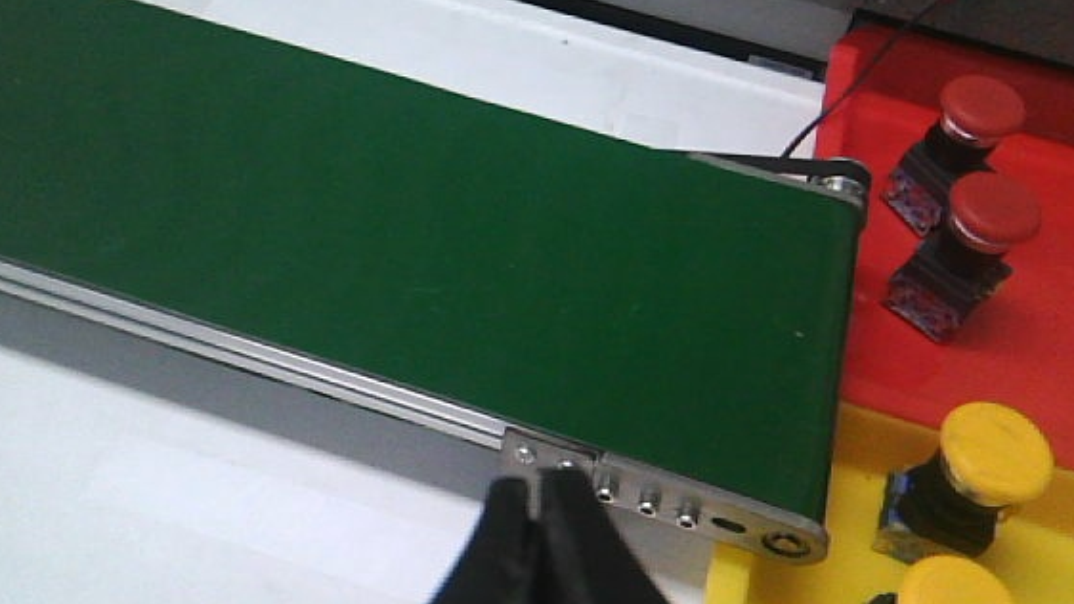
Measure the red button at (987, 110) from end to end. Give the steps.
Physical span ≈ 3.8 cm
Endpoints: (943, 88), (1021, 127)
Span in pixels = √((1021 − 943)² + (127 − 88)²) = 87 px
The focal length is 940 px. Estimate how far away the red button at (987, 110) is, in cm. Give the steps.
Distance = focal length × physical span ÷ span in pixels = 940 × 3.8 ÷ 87 = 41.1 cm
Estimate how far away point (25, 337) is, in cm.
40.3
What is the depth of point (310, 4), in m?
0.553
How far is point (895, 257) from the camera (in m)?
0.470
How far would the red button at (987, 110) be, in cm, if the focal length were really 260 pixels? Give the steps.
Distance = focal length × physical span ÷ span in pixels = 260 × 3.8 ÷ 87 = 11.4 cm
